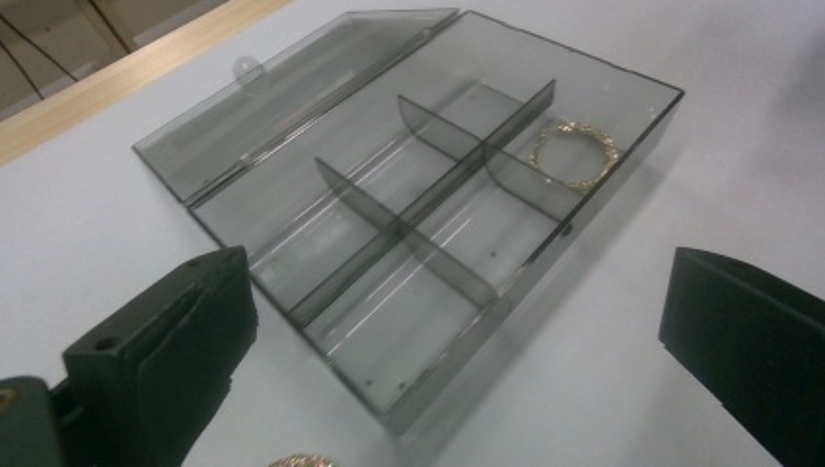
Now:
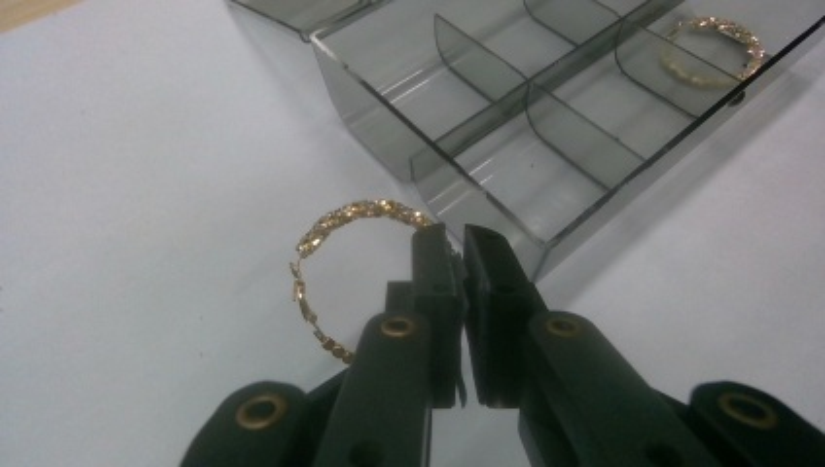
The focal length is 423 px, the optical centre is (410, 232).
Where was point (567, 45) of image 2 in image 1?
[449, 161]
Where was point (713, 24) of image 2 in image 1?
[574, 128]
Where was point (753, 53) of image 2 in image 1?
[609, 154]
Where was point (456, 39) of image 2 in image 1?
[336, 178]
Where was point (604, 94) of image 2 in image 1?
[480, 208]
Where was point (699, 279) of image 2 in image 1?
[572, 393]
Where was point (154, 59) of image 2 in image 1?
[67, 219]
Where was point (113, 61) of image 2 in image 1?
[27, 225]
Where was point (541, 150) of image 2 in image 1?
[423, 275]
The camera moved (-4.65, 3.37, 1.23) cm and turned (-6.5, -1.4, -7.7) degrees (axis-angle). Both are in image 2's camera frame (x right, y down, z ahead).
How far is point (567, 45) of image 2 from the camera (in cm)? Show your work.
Same point in image 1: (449, 161)
Lens distortion: small
With the camera's turn undone = (449, 161) rotated by (6.5, 1.4, 7.7) degrees = (473, 117)
Parallax in x = 473 - 567 = -94 px
Pixels from centre = 473 - 410 = 63 px
Depth = (focal length * move right - pixels from centre * move ahead) / parallax = (423 * (-4.65) - 63 * 1.23) / (-94) = (-1966.95 - 77.49) / (-94) = -2044.44 / (-94) = 21.7 cm
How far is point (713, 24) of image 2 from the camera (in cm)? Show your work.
Same point in image 1: (574, 128)
Lens distortion: small
With the camera's turn undone = (574, 128) rotated by (6.5, 1.4, 7.7) degrees = (608, 99)
Parallax in x = 608 - 713 = -105 px
Pixels from centre = 608 - 410 = 198 px
Depth = (focal length * move right - pixels from centre * move ahead) / parallax = (423 * (-4.65) - 198 * 1.23) / (-105) = (-1966.95 - 243.54) / (-105) = -2210.49 / (-105) = 21.1 cm
